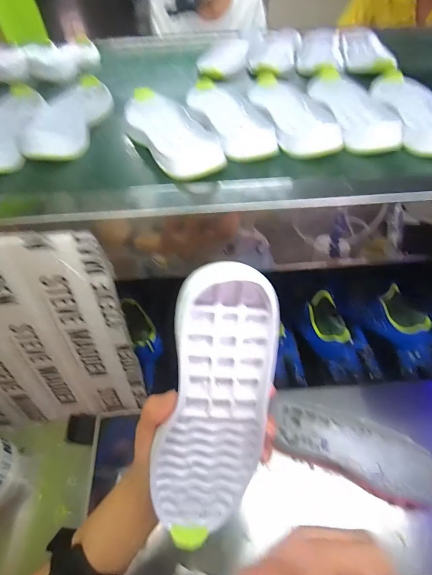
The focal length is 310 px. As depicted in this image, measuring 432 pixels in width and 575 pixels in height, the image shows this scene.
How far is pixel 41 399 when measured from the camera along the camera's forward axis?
0.46 m

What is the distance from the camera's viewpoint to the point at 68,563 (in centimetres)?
25.5

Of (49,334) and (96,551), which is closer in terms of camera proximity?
(96,551)

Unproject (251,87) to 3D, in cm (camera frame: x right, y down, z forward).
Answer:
(5.4, -30.5, 47.3)

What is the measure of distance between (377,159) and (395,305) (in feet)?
1.17

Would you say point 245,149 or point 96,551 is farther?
point 245,149

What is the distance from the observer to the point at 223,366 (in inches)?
8.92

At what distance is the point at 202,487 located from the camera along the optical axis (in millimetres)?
259

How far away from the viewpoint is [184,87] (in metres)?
0.49

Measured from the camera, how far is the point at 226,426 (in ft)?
0.80

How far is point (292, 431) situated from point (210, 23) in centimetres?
132.3

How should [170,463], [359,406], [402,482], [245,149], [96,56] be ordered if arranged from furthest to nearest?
[96,56] → [359,406] → [402,482] → [245,149] → [170,463]

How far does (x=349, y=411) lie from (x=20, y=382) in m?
0.49

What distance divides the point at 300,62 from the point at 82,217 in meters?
0.54

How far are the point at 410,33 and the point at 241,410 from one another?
37.66 inches

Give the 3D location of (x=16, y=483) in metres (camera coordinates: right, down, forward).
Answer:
(-0.290, 0.286, 0.450)

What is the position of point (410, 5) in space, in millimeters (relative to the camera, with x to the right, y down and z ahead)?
(704, -1022, 1120)

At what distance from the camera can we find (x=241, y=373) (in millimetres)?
231

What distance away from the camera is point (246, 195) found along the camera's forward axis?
0.30 meters

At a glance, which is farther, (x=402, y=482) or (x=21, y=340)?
(x=402, y=482)

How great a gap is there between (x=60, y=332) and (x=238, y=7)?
1.32 m

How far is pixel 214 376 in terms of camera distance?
22.8cm

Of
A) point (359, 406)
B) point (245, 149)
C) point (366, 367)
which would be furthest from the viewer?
point (366, 367)
